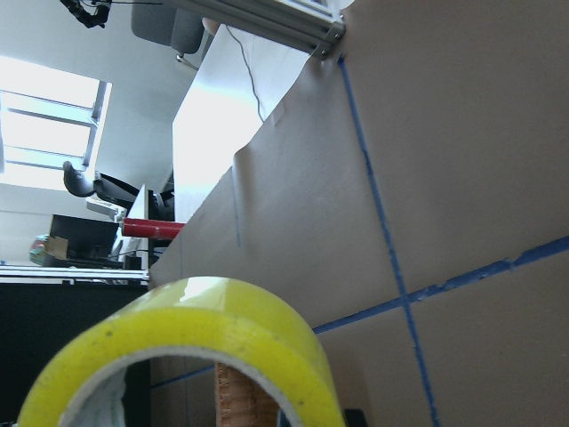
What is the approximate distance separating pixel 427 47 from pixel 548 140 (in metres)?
0.18

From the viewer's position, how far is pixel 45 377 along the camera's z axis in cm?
11.3

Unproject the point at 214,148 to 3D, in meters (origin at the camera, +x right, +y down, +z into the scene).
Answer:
(-0.232, -0.210, 1.346)

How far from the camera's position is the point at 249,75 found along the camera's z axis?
1.15 metres

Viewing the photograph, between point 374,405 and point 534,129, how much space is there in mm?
332

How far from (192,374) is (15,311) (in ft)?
2.34

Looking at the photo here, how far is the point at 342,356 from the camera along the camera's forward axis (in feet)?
1.72

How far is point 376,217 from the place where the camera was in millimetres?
493

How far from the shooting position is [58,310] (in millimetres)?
1379

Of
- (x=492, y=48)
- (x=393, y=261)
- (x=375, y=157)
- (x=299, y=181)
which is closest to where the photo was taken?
(x=492, y=48)

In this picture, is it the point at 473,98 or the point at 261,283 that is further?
the point at 261,283

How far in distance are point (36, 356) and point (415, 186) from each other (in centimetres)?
135.1

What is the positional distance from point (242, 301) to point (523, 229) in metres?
0.30

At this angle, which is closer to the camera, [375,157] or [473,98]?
[473,98]

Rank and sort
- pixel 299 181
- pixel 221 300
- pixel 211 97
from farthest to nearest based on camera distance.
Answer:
pixel 211 97, pixel 299 181, pixel 221 300

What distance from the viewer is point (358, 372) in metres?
0.49

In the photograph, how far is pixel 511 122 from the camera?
0.36 meters

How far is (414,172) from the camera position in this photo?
447 mm

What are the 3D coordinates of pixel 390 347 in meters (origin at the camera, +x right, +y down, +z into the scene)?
(0.116, 0.149, 0.454)

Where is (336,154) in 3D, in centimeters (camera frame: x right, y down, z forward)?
(7.1, -8.1, 57.5)

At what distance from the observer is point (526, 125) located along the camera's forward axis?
34.4 cm

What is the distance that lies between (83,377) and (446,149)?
0.39 m

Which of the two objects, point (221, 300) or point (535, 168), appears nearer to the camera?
point (221, 300)
